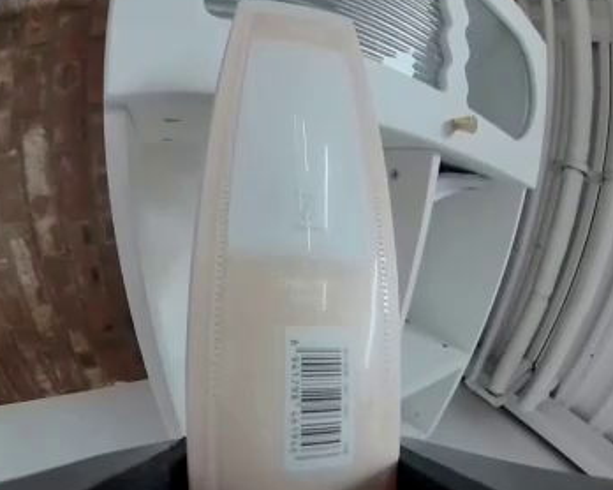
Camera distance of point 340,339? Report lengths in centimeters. 6.2cm.
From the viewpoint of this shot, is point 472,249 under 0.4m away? No.
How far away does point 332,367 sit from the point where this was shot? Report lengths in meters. 0.059m.
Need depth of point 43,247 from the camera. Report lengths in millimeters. 350mm.
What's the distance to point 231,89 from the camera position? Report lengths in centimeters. 8.5cm.
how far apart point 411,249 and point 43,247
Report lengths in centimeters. 59.3cm.
